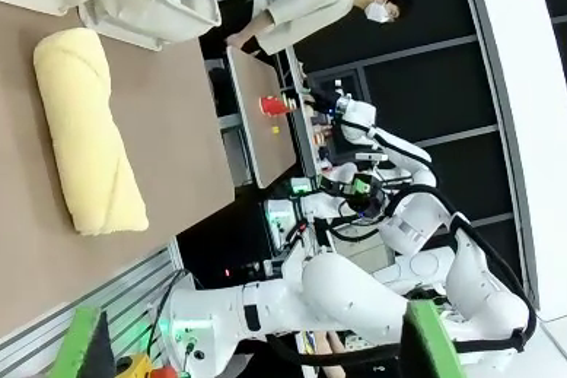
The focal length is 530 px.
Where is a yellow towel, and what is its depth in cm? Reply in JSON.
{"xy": [73, 81], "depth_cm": 50.7}
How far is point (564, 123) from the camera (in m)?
4.126
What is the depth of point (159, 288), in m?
1.033
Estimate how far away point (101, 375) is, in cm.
12.3
